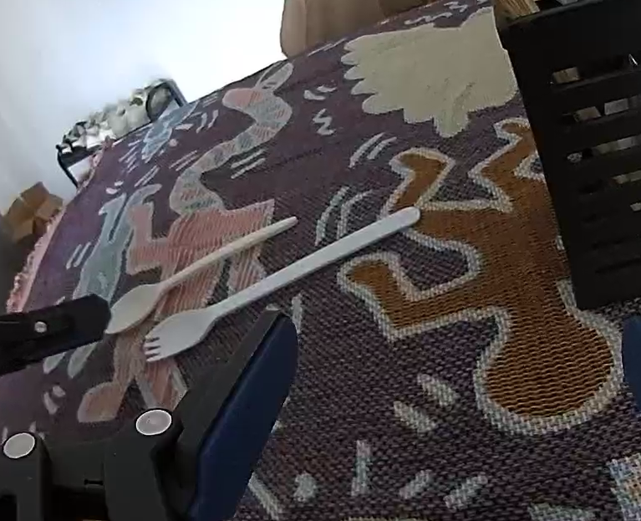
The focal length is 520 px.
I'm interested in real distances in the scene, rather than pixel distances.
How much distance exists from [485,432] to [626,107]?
0.119 metres

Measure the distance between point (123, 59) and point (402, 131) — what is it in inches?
76.84

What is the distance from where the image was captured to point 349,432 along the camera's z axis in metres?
0.201

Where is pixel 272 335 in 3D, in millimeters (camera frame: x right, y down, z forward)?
(-11, 16, 110)

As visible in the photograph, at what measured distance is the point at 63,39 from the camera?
1.872 metres

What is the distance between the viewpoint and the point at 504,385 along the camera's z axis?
0.179 metres

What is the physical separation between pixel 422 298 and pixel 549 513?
11.3cm

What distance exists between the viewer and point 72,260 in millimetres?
468

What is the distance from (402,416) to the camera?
0.193 meters

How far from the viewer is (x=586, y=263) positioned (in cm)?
16.3

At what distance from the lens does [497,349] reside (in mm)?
191

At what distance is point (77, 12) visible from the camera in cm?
177.7

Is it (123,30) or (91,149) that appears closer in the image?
(123,30)

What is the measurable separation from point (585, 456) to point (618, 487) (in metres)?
0.016

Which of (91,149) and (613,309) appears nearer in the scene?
(613,309)

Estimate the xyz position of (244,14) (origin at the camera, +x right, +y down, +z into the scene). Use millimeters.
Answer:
(-317, -868, 1723)

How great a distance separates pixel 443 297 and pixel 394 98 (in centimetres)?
20.3

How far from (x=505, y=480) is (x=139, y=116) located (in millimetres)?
1905

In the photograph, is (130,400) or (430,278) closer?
(430,278)

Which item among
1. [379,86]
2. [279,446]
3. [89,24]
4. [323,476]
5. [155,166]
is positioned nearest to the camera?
[323,476]

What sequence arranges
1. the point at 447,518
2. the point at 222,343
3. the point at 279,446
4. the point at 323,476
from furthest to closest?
the point at 222,343 → the point at 279,446 → the point at 323,476 → the point at 447,518

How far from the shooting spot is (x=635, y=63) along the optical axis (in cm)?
10.8

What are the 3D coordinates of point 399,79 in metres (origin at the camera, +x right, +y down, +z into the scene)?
(0.061, -0.145, 0.392)
